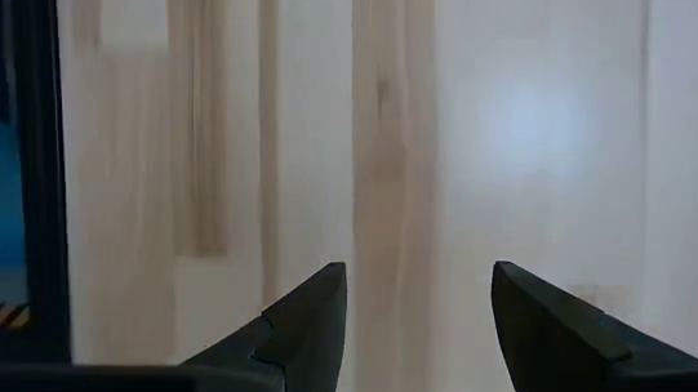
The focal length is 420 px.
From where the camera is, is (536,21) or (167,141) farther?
(167,141)

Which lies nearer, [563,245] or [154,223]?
[563,245]

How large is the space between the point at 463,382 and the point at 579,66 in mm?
153

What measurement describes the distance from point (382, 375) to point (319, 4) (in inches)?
6.85

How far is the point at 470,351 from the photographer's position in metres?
0.187

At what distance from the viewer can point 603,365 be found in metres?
0.057

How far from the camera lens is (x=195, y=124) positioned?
20.3 centimetres

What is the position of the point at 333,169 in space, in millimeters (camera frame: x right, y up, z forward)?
(-7, 12, 195)

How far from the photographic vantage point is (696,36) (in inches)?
6.88

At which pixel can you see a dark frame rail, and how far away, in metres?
(30,156), 0.213 metres

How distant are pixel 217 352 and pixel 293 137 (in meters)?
0.143

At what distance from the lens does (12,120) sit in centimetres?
21.4

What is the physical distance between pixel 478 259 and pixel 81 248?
0.621ft

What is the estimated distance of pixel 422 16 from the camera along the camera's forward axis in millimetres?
190

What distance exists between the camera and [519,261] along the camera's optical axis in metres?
0.185

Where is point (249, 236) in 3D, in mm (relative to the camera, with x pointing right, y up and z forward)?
(-46, -19, 200)

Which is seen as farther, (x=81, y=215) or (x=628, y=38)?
(x=81, y=215)

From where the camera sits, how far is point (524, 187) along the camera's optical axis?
184mm
